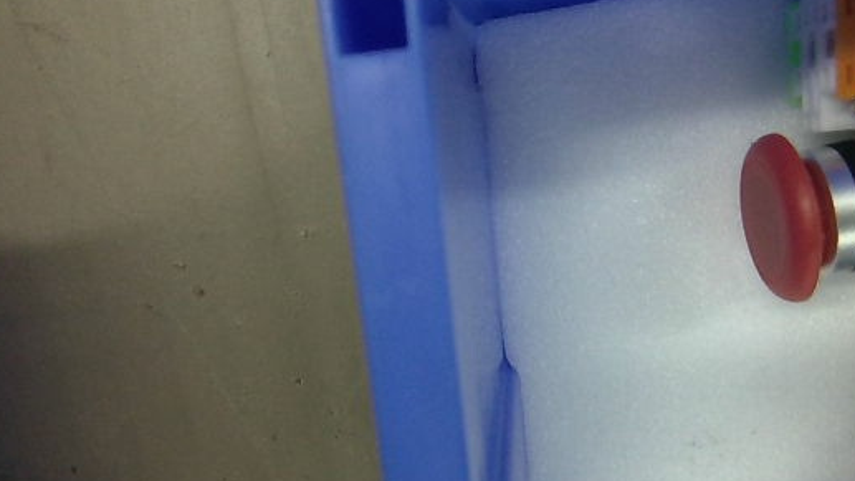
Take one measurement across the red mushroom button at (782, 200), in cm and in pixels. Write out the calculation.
Actual span ~ 3.7 cm
Edge pixels: (768, 134), (805, 300)
Span in pixels = sqrt((805 - 768)**2 + (300 - 134)**2) = 170 px
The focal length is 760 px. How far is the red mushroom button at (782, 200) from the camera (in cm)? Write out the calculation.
Distance from the camera = focal length * actual span / span in pixels = 760 * 3.7 / 170 = 16.5 cm
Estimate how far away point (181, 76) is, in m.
0.228
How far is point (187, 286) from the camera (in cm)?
24.0
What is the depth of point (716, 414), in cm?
20.7
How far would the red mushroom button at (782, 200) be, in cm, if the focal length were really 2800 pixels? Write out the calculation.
Distance from the camera = focal length * actual span / span in pixels = 2800 * 3.7 / 170 = 60.9 cm
